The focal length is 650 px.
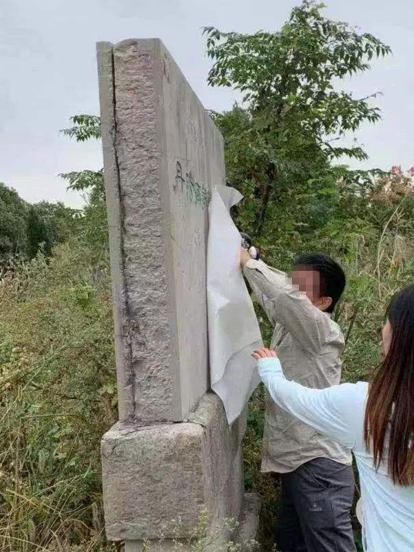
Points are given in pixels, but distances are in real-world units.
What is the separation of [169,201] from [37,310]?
3.21m

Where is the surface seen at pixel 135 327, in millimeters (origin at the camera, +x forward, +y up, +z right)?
(2030, -161, -218)

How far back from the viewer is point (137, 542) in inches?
79.5

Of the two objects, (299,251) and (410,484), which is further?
(299,251)

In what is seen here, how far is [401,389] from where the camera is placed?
159 centimetres

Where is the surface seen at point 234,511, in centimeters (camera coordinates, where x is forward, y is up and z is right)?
(287, -107, 12)

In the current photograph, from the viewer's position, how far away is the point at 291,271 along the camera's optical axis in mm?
2927

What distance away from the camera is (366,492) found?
1715mm

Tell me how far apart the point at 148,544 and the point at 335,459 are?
1084 mm

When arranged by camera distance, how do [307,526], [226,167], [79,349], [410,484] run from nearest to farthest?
[410,484] → [307,526] → [79,349] → [226,167]

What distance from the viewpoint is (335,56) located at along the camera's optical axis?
4.26 m

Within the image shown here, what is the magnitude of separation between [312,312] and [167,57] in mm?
1146

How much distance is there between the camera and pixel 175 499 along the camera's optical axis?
197cm

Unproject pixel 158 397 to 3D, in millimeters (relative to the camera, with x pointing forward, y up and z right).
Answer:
(2046, -383, -152)

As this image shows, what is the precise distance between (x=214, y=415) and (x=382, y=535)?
2.82 ft

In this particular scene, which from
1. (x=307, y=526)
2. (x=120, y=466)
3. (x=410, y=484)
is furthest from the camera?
(x=307, y=526)

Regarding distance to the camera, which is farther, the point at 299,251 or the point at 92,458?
the point at 299,251

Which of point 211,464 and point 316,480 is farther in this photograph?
point 316,480

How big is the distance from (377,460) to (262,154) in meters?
2.63

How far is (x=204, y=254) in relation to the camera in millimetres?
2668

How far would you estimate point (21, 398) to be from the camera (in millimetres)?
3801

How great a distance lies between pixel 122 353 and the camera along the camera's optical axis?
6.70 ft

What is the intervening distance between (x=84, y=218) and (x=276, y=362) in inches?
158
